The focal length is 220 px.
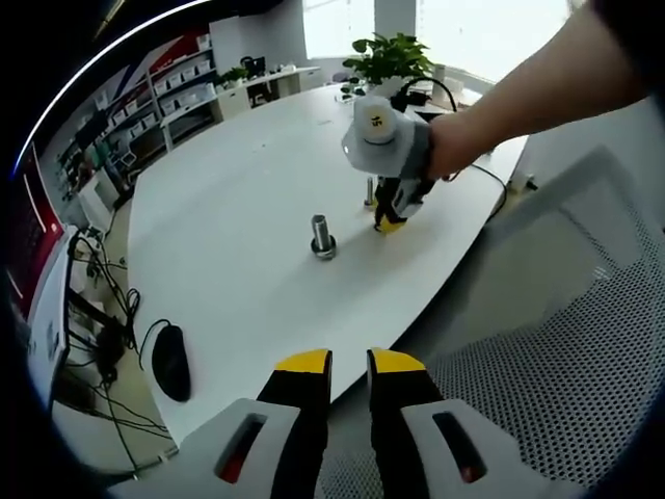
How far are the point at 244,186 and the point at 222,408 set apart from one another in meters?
0.43

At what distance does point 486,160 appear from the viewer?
49.3 cm

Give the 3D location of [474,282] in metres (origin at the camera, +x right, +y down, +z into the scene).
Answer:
(0.184, 0.043, 0.278)

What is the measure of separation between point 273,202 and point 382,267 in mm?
243

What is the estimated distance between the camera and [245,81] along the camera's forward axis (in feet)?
8.09

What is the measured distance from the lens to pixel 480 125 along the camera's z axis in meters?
0.16

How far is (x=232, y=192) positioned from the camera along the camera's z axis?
1.417ft

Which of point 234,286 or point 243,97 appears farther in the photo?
point 243,97

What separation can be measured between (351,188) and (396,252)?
0.16m

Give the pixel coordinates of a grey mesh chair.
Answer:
(540,395)

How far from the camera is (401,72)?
71.0 centimetres

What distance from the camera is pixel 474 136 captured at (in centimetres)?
16.6

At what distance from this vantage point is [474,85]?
158.3 centimetres

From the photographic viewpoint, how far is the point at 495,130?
15.4 centimetres

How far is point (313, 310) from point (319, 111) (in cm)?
78.8

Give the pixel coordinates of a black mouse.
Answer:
[169, 362]

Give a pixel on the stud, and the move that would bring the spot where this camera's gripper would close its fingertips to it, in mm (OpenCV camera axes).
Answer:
[321, 235], offset (-29, -72, 155)

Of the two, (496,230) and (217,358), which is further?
(496,230)

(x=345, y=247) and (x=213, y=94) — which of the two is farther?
(x=213, y=94)

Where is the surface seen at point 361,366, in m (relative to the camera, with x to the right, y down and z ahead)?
(0.016, 0.128, 0.224)

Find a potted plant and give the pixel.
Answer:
(387, 57)
